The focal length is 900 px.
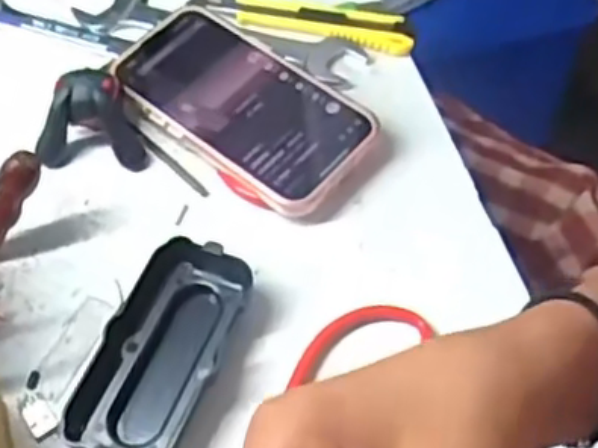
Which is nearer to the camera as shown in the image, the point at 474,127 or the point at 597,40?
the point at 474,127

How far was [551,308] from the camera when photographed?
295 mm

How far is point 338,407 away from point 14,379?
9.51 inches

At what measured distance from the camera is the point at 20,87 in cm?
55.7

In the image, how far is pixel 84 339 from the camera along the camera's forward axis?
0.442m

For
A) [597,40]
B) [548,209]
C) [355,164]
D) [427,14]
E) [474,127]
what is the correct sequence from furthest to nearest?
[597,40], [427,14], [474,127], [548,209], [355,164]

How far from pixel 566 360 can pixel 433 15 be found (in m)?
0.817

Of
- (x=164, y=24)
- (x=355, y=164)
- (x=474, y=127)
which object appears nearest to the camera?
(x=355, y=164)

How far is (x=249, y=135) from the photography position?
48.4 centimetres

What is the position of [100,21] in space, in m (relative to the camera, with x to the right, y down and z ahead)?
(-0.121, -0.123, 0.547)

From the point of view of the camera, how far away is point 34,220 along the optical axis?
0.477 m

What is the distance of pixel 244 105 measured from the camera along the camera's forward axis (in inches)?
19.58

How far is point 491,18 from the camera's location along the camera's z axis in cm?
106.5

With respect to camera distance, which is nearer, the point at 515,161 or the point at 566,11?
the point at 515,161

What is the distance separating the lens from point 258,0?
560 mm

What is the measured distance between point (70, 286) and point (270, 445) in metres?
0.249

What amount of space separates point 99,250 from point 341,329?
13.3cm

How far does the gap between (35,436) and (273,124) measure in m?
0.197

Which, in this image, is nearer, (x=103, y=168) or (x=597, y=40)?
(x=103, y=168)

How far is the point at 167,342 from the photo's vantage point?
439 millimetres

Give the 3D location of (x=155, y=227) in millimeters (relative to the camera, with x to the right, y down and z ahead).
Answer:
(-76, 2, 476)

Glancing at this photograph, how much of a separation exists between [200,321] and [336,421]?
0.697 ft

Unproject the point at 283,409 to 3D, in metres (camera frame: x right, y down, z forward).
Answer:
(-0.004, 0.049, 0.243)
